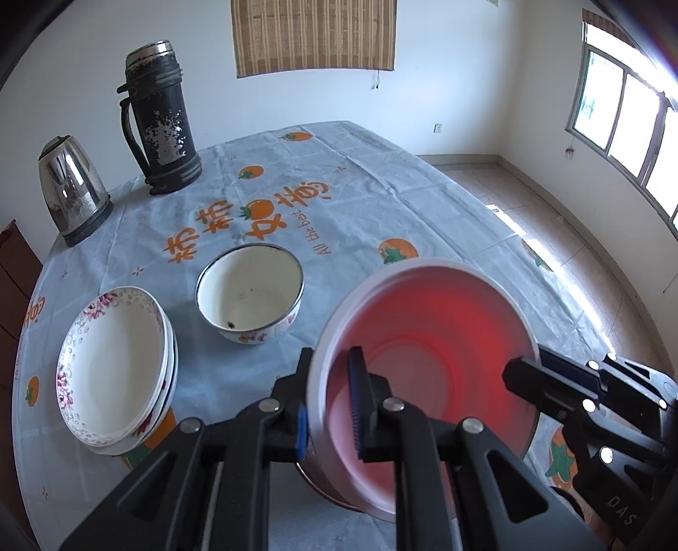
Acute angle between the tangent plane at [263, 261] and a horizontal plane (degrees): 66
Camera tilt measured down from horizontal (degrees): 49
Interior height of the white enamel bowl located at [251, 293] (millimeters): 47
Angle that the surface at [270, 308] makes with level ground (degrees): 3
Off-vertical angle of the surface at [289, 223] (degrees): 90
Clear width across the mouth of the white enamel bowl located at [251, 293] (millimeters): 100
